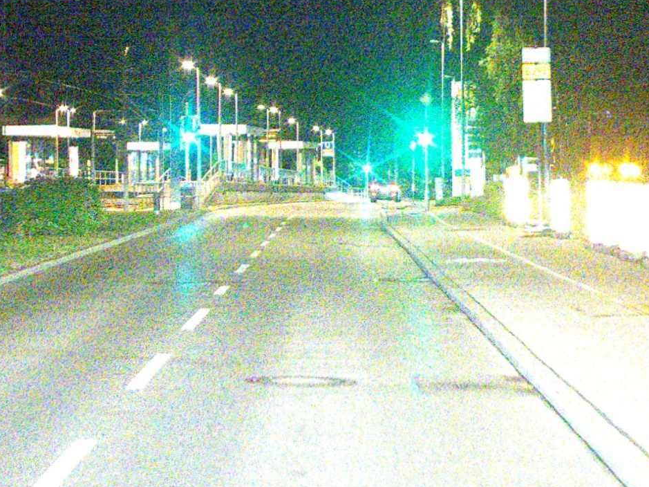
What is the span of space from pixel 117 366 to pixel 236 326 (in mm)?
4568

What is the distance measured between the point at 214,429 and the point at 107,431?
64cm

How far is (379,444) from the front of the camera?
13.1 metres

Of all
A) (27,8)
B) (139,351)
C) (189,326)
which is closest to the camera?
(139,351)

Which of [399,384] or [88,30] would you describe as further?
[88,30]

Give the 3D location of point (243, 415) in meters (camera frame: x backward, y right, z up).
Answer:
(-14.64, -0.50, -1.05)

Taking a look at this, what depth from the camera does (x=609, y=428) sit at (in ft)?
43.5

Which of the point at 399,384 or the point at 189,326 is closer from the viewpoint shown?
the point at 399,384

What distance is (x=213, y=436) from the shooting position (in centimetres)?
1332

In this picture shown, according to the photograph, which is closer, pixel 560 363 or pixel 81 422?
pixel 81 422

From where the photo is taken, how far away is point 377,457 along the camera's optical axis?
12.5 metres

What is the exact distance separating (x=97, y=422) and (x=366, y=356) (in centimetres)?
532

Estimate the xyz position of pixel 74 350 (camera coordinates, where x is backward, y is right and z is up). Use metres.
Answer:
(-19.27, -2.03, -0.86)

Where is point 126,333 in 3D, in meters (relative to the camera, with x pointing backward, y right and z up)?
(-21.16, -1.76, -0.80)

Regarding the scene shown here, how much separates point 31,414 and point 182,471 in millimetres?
2761

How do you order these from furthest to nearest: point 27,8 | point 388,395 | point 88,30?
point 88,30
point 27,8
point 388,395

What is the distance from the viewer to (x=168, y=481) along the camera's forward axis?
11.5 metres

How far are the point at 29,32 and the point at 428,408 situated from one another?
96.0 feet

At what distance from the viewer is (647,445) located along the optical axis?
1246 cm

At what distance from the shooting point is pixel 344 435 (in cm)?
1348

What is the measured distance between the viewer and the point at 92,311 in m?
24.0

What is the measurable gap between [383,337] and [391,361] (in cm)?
255

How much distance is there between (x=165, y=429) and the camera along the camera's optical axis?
1366cm
